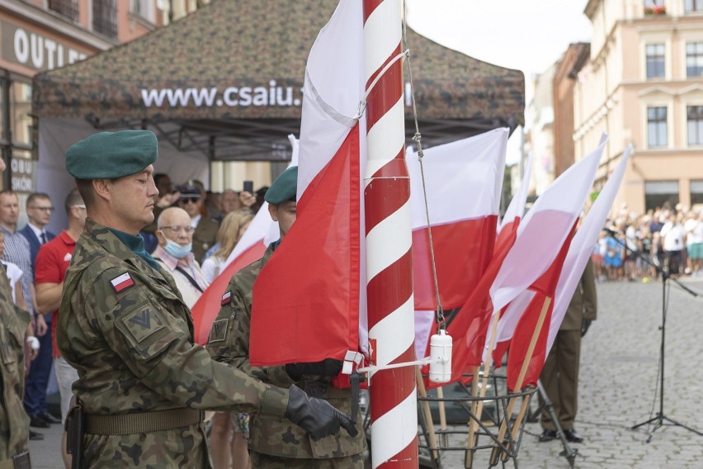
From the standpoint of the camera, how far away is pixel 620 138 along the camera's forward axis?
51.0 m

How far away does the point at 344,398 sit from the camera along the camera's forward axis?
360 centimetres

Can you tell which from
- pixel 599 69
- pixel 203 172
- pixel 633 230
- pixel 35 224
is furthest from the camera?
pixel 599 69

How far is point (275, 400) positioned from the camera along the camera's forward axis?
106 inches

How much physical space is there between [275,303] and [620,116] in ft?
163

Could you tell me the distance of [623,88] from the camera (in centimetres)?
4978

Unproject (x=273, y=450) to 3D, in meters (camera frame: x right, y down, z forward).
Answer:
(-0.29, 0.80, 3.57)

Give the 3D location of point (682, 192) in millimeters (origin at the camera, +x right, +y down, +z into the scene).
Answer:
(16835, -2117, 48812)

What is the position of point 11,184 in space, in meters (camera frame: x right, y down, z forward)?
(-4.11, -0.60, 11.62)

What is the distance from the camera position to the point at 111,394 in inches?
111

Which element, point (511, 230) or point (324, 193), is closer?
point (324, 193)

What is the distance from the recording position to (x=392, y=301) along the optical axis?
3.00 m

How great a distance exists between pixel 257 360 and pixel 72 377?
3.66m

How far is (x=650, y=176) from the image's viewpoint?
49000 millimetres

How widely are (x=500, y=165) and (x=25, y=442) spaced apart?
2462mm

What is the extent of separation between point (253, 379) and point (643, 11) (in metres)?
51.3

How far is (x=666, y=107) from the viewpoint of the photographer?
1944 inches

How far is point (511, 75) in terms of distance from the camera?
348 inches

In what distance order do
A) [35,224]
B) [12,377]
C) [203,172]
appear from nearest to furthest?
[12,377] → [35,224] → [203,172]

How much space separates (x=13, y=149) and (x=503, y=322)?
8.95m

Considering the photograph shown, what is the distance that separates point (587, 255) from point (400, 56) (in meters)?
2.54

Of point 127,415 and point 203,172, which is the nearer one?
point 127,415

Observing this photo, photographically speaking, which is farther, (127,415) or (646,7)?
(646,7)
